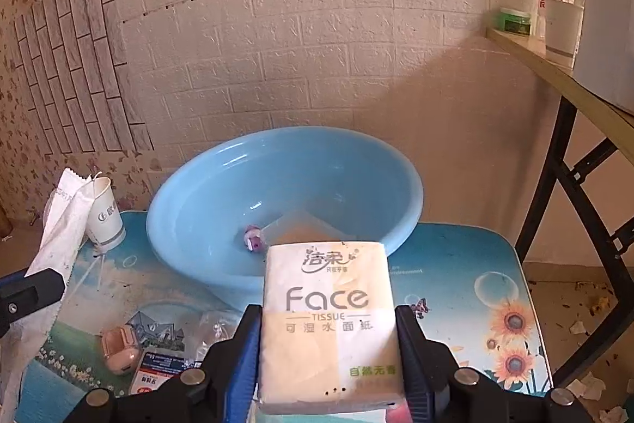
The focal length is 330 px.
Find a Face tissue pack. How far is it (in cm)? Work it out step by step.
Location: (328, 329)
Edge pixels: (261, 330), (394, 325)
Apparent size = √((394 − 261)² + (330 − 325)²) = 133 px
Physical size ≈ 4.5 cm
Depth = focal length × physical size ÷ apparent size = 330 × 4.5 ÷ 133 = 11.2 cm
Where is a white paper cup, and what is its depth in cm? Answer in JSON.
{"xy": [561, 14], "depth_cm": 26.4}
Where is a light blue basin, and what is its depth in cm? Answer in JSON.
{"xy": [343, 177], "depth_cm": 38.4}
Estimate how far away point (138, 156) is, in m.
0.93
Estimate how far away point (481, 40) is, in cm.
56.1
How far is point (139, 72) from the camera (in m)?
0.73
